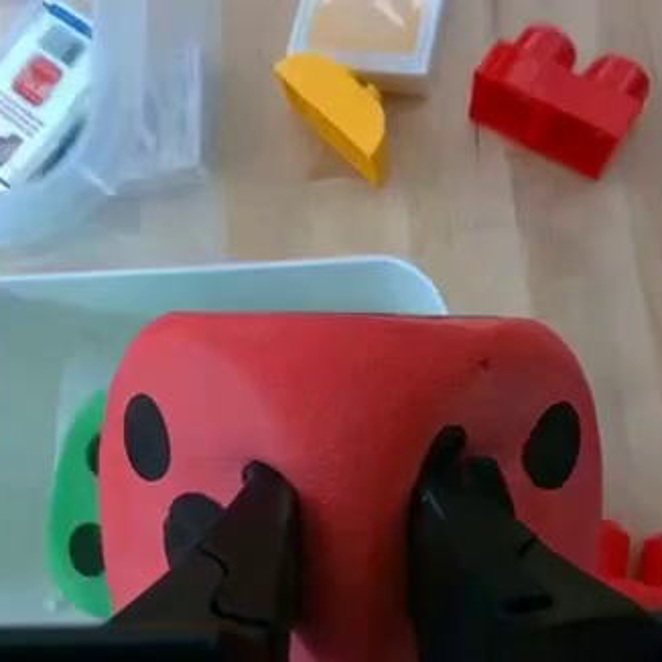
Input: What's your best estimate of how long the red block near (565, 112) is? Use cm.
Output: Looks like 6.3 centimetres.
